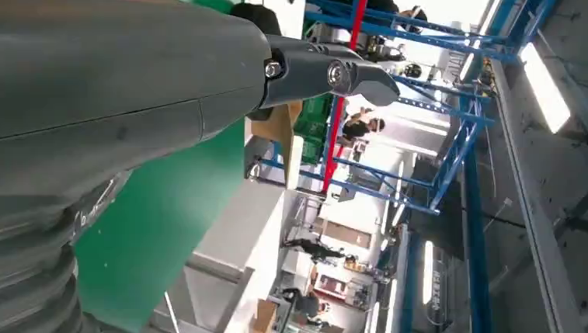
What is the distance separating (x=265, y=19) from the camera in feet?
2.429

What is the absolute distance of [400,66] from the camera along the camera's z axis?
428.4 cm

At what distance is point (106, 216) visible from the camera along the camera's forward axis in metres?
0.536

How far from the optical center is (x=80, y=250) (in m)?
0.496
